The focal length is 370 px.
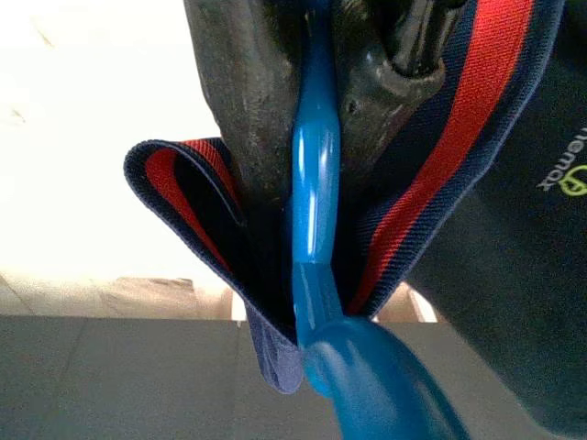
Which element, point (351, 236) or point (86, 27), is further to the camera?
point (86, 27)

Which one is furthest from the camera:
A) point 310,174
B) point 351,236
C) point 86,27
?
point 86,27

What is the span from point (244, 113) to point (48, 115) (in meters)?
0.957

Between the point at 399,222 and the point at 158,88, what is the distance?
820 millimetres

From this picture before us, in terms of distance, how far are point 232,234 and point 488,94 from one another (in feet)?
0.242

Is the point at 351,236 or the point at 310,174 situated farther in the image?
the point at 351,236

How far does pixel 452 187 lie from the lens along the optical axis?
0.083m

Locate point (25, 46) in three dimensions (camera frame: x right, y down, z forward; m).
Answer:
(-0.533, -0.354, 0.719)

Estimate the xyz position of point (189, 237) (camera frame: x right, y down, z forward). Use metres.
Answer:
(-0.023, 0.003, 0.082)

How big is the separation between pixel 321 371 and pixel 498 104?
76 mm

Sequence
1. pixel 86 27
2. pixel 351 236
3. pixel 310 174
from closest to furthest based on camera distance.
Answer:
pixel 310 174
pixel 351 236
pixel 86 27

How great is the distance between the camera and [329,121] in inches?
2.44

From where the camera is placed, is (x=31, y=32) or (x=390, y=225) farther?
(x=31, y=32)

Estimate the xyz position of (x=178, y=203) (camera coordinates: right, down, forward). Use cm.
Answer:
(-2.7, -0.5, 8.5)

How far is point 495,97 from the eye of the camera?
3.53 inches

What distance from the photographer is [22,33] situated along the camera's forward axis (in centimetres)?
70.5

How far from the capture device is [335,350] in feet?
0.204

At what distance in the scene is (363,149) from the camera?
68mm

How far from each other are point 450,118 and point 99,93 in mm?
869

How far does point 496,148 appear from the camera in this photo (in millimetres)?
84

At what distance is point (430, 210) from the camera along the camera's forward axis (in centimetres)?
8.2

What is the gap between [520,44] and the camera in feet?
0.287
